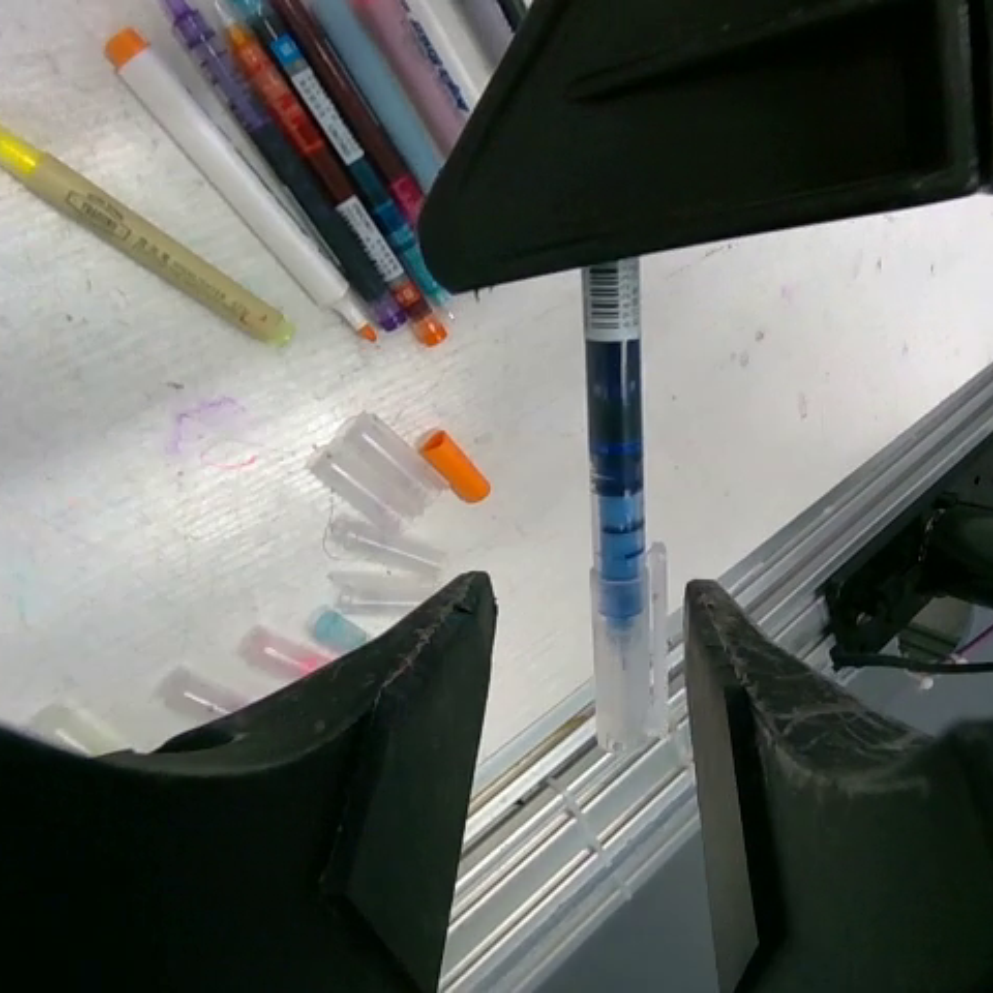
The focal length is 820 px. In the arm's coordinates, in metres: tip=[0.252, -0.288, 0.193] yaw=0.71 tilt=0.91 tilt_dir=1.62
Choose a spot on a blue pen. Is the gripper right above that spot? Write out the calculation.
Blue pen: at (303, 73)
Where the gripper would land: (290, 469)
Error right in the picture ≈ 0.011 m
Error up in the picture ≈ 0.129 m
Picture right, in the arm's axes = (cos(yaw), sin(yaw)) = (cos(0.71), sin(0.71)) = (0.758, 0.652)
Picture up, in the arm's axes = (-sin(yaw), cos(yaw)) = (-0.652, 0.758)
Move = error right × picture right + error up × picture up = 0.011 × (0.758, 0.652) + 0.129 × (-0.652, 0.758) = (-0.076, 0.105) m
New position = tip + move = (0.252, -0.288) + (-0.076, 0.105) = (0.176, -0.183) m
Length of the move = √((-0.076)² + 0.105²) = 0.130 m
Lined up (within 0.02 m)? 0.130 ≥ 0.02, so no
